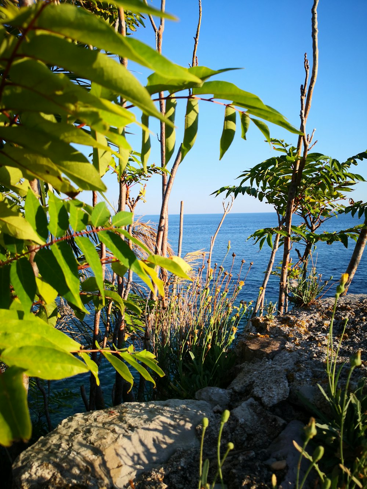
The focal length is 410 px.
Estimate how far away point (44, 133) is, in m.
0.73
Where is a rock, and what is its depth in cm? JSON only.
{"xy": [266, 379], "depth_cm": 154.7}
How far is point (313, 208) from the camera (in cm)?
309.2
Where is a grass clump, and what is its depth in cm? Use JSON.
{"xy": [198, 332], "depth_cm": 218.9}
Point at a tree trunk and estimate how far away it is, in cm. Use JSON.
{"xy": [267, 276], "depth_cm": 277.3}
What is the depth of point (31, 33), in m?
0.67
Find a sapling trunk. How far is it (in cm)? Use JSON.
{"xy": [93, 386], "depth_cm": 180.7}
